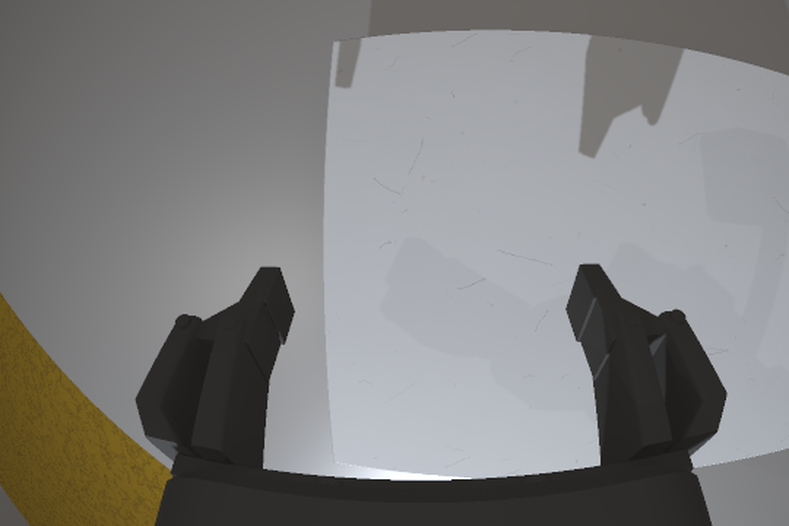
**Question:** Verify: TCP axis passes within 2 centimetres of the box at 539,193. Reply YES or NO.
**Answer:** NO.

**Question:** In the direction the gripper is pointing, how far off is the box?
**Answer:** 4.6 centimetres.

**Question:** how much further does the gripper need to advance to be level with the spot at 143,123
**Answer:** 16.2 centimetres.

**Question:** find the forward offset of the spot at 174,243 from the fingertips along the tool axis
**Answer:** 10.3 centimetres.

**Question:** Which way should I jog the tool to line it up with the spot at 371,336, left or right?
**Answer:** Left.

